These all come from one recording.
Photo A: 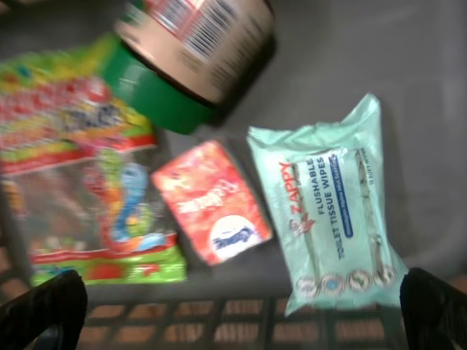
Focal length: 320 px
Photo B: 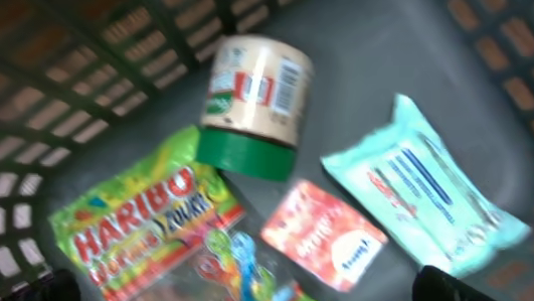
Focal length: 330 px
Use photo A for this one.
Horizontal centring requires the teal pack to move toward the left.
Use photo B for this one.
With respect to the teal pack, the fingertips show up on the left side of the frame.
